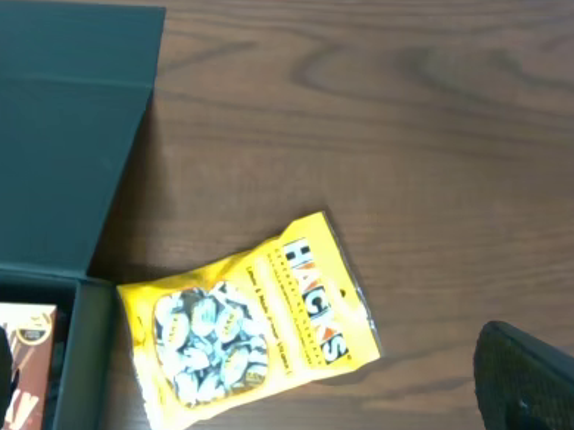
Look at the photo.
Right or left: which way to slide the gripper toward the brown Pocky box near (25, 320)?
=> left
how far in front of the tool tip is the brown Pocky box near (25, 320), along the approach
In millimeters, please.
=> 195 millimeters
